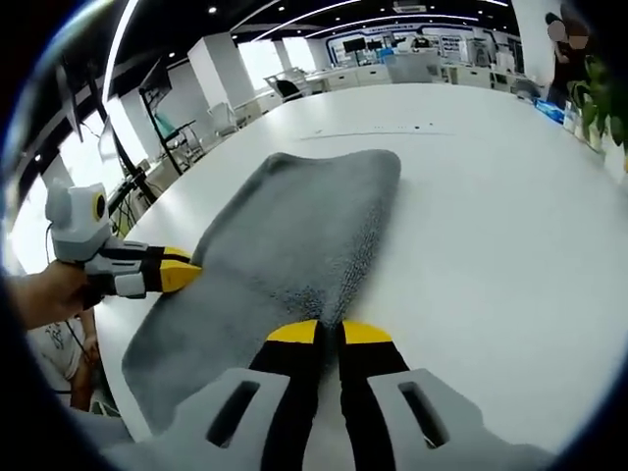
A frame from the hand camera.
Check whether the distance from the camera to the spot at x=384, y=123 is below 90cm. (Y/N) Y.
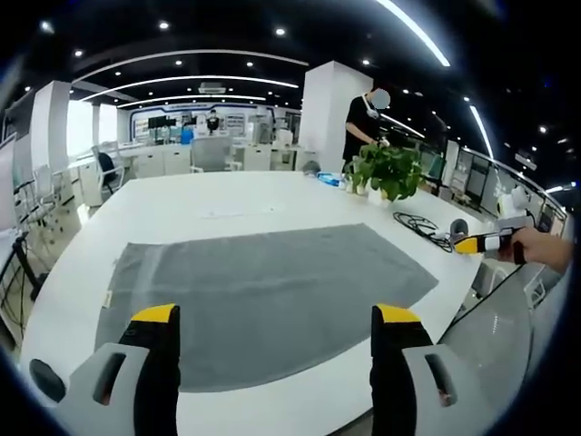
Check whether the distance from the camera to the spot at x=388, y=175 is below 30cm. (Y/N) N.
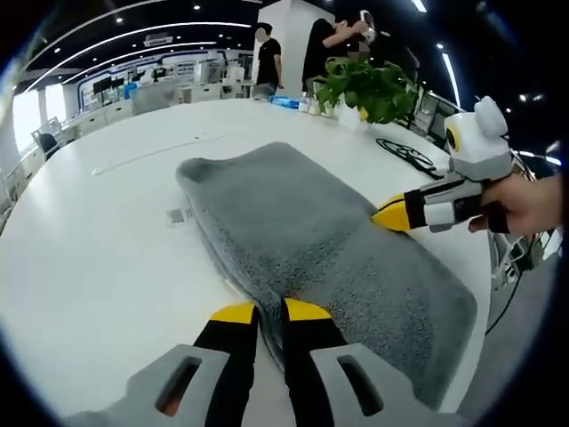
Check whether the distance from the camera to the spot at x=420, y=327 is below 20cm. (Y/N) Y.
